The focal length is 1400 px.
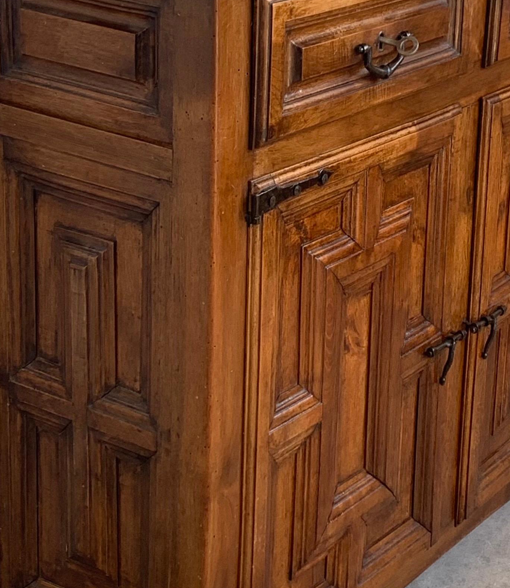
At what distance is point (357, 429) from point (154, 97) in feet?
2.04

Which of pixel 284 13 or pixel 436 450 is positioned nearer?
pixel 284 13

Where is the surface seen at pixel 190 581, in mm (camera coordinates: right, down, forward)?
(-80, 356, 1751)

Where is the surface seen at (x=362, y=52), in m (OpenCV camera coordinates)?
(0.13, -0.29, 1.70)

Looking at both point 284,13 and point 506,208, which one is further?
point 506,208

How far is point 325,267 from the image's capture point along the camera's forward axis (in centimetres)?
178

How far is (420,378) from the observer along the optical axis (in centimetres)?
206

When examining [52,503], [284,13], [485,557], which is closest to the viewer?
[284,13]

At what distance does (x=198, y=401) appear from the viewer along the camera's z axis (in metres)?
1.67

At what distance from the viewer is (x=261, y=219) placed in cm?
164

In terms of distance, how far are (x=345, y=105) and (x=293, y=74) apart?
0.39 feet

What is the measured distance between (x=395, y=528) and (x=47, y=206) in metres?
0.76

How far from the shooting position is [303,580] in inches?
76.5

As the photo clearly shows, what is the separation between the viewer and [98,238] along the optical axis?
1708 mm

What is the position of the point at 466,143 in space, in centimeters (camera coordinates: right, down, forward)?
(30, -22, 200)

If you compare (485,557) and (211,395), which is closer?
(211,395)

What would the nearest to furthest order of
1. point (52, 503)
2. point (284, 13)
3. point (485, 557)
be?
1. point (284, 13)
2. point (52, 503)
3. point (485, 557)

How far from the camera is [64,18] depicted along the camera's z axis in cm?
162

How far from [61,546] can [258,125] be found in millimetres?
681

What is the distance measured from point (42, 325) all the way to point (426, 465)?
0.66 metres

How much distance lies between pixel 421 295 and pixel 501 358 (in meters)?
0.33

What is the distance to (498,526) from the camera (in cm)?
263

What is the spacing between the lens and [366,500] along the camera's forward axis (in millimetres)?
2019
